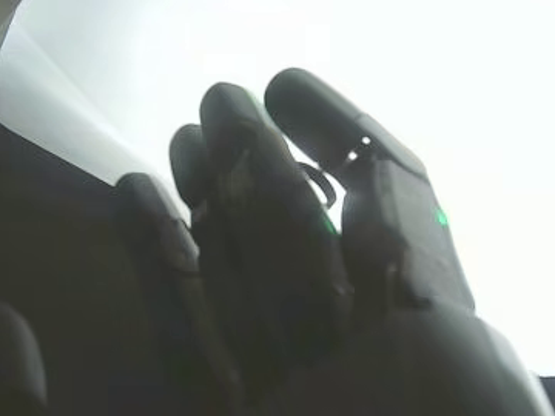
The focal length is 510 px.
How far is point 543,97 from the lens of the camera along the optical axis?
0.461 m

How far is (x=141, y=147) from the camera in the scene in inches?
24.89

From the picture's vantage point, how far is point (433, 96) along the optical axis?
1.602ft

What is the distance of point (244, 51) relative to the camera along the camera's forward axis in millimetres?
502

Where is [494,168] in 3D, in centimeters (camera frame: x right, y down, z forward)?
(21.6, -3.9, 52.7)

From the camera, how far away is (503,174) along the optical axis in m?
0.530

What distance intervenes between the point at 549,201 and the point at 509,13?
210 millimetres

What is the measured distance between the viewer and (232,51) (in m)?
0.504

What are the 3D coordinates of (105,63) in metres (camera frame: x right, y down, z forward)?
(-0.188, -0.158, 0.548)

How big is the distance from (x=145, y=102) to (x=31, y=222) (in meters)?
0.189

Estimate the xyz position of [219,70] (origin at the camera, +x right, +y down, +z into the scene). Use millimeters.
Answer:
(-60, -142, 522)

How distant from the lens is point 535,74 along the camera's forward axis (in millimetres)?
448

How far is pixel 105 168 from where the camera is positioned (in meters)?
0.669

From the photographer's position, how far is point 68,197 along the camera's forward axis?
0.601 meters

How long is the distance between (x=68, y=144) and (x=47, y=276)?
19.3cm
